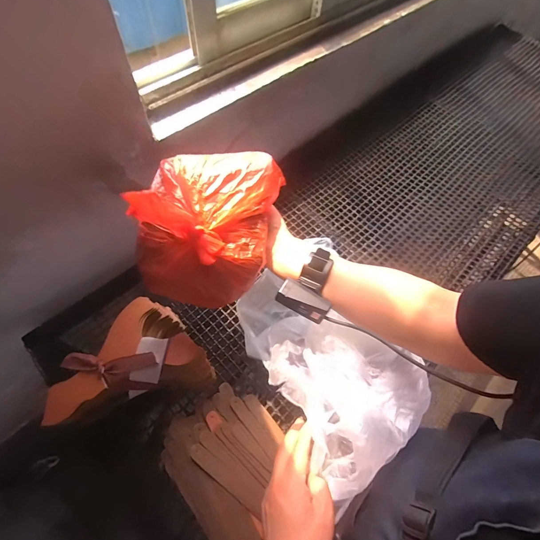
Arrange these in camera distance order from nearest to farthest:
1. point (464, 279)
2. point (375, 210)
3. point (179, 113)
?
point (179, 113) → point (464, 279) → point (375, 210)

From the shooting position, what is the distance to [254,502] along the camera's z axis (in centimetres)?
47.6

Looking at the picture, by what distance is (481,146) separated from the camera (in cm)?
98.2

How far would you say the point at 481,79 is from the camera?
1.218 metres

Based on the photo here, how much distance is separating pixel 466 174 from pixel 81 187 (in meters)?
1.007

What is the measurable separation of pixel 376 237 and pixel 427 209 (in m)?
0.194

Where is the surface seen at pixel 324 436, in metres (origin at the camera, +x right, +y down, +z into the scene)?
(0.073, 0.223, 0.412)

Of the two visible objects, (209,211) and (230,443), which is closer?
(209,211)

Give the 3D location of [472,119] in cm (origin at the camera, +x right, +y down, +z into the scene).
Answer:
(68.7, -51.0, 104.2)

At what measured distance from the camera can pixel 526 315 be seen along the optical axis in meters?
0.290

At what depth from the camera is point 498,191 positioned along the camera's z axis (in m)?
0.900

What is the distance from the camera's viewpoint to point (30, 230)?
504mm

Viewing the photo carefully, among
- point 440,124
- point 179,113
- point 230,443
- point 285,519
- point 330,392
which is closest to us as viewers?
point 285,519

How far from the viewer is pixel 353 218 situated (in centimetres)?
79.9

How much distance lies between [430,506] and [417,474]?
4.8 cm

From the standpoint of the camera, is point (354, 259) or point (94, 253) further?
point (354, 259)

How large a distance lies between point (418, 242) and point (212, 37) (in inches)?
25.47

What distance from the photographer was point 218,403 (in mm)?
555

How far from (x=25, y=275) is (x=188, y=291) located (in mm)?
332

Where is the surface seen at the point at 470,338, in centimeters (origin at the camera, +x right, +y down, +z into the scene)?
(20.8, 7.1, 31.9)

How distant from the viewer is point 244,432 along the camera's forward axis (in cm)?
53.1

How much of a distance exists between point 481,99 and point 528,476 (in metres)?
1.326
